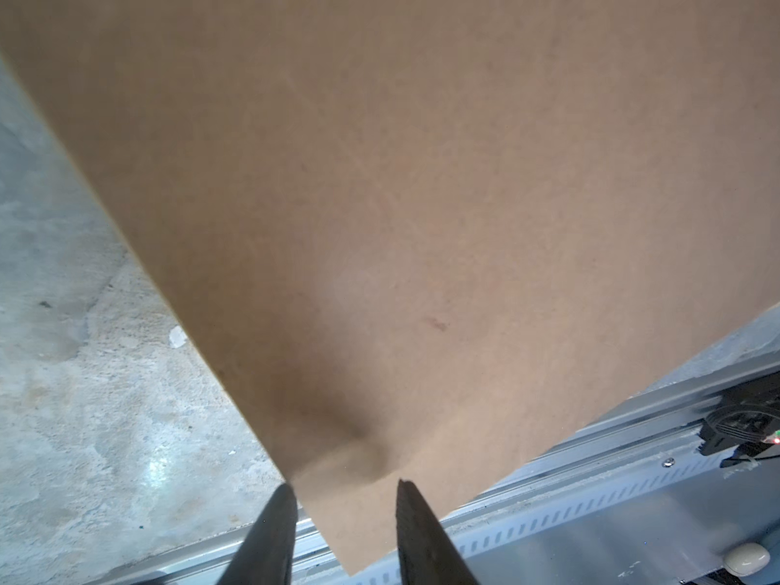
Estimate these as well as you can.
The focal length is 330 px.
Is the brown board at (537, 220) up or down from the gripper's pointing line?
Up.
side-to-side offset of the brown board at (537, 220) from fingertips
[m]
Right: 0.055 m.
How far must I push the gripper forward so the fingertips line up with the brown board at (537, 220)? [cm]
3.1 cm.
